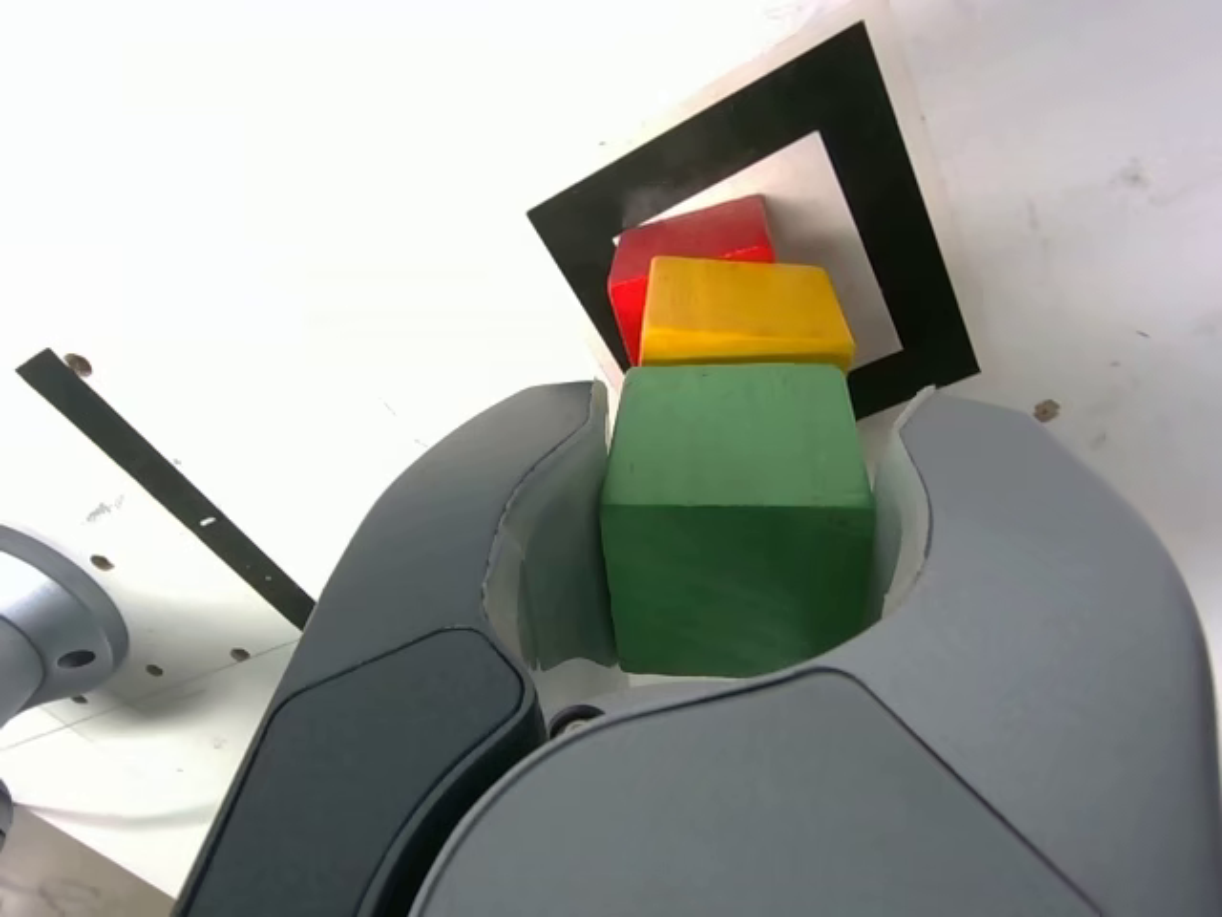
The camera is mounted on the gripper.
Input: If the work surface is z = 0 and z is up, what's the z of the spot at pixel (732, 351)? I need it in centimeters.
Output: 8.1
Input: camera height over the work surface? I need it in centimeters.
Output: 20.9
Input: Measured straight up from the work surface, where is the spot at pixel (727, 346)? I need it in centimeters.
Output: 8.1
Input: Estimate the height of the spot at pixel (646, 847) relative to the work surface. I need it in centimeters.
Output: 18.2
